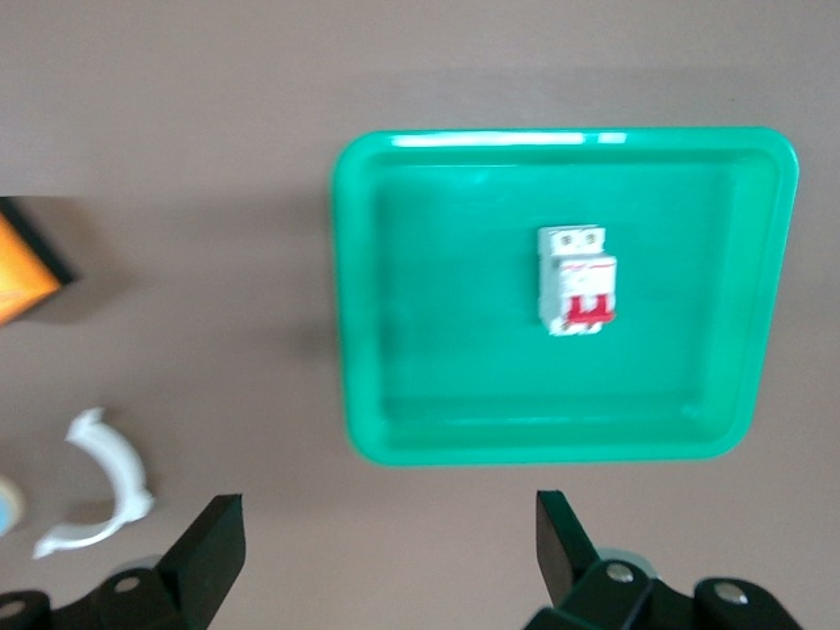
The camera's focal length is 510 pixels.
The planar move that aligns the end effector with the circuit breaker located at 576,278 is 116 millimetres right and 64 millimetres up.
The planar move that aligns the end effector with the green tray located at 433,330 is 22 millimetres right and 19 millimetres up.
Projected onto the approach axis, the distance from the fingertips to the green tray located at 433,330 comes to 260 millimetres.
